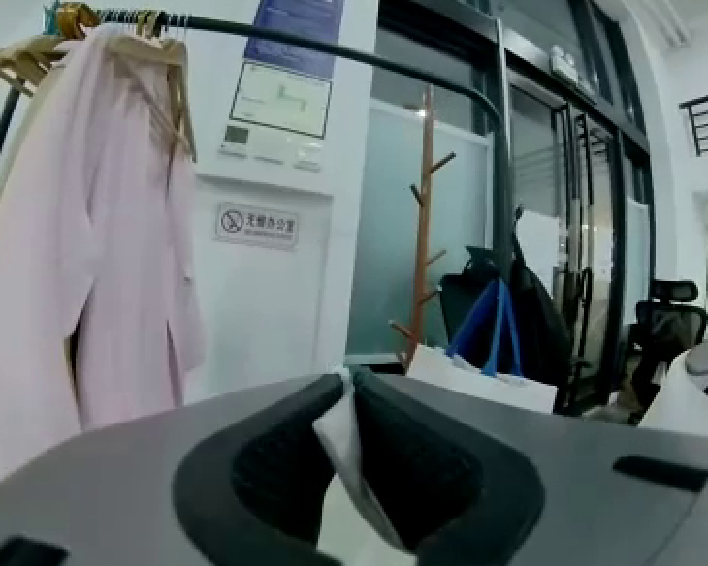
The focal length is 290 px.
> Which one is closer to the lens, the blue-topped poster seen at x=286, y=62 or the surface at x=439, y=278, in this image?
blue-topped poster seen at x=286, y=62
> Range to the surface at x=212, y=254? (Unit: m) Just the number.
0.801
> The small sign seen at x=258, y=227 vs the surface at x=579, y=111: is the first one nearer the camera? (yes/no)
yes
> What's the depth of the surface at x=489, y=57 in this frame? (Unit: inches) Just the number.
56.8
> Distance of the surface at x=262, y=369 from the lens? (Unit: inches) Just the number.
35.1
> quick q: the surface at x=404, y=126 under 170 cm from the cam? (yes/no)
yes
